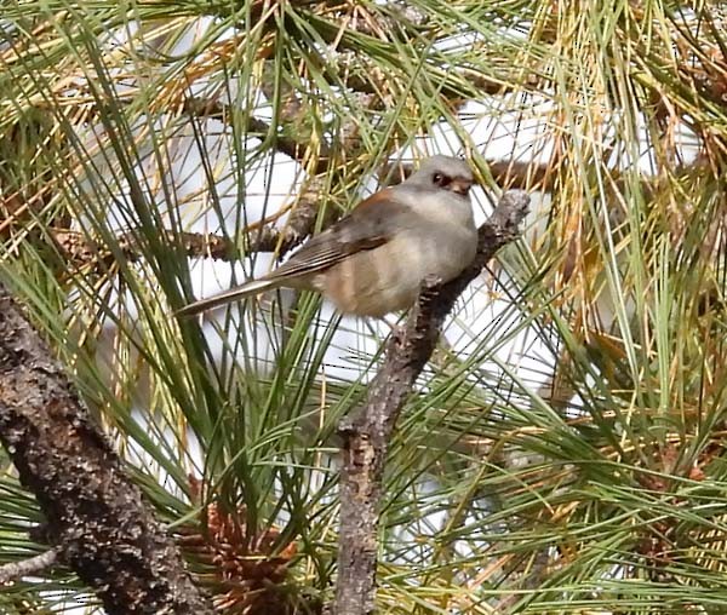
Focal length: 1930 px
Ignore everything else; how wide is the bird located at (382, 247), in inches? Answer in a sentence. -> The true width of the bird located at (382, 247) is 2 inches.
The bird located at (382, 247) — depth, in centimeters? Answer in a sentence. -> From the lens, the bird located at (382, 247) is about 90 centimeters away.
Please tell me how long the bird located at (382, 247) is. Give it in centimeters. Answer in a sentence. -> The estimated length of the bird located at (382, 247) is 14 centimeters.
